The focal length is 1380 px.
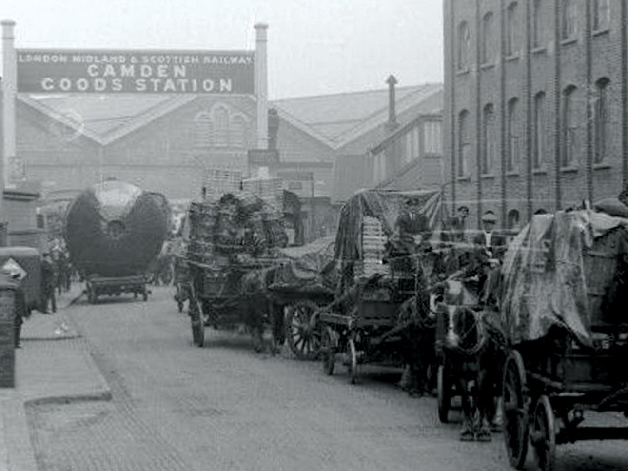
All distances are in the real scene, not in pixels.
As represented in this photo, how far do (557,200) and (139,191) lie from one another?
1258 cm

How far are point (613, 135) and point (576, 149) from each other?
7.36ft

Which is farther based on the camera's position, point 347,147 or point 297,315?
point 347,147

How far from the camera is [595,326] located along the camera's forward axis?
10.9 m

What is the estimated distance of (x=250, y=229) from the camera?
2553cm

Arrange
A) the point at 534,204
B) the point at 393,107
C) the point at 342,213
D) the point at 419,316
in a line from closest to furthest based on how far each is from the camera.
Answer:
1. the point at 419,316
2. the point at 342,213
3. the point at 534,204
4. the point at 393,107

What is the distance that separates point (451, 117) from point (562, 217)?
107 feet

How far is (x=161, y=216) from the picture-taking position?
40.8m

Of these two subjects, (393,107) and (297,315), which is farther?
(393,107)

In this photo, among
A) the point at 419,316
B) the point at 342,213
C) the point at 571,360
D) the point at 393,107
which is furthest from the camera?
the point at 393,107

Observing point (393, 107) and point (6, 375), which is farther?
point (393, 107)

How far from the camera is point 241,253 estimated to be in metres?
25.4

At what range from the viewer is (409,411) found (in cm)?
1607

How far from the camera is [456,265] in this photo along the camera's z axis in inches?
661

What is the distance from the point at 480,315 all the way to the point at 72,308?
90.0 ft

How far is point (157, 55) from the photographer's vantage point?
5483 cm

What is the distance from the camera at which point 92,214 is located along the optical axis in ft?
129

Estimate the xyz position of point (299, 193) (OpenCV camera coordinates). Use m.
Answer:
(-0.61, -1.78, 58.16)

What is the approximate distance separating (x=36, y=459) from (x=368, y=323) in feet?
22.6

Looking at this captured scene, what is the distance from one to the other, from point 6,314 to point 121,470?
21.6ft

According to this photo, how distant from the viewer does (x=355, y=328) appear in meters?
18.8

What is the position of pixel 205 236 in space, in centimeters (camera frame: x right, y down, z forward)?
(-201, 2, 2556)

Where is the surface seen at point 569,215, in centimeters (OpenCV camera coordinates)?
(209, -17, 1130)
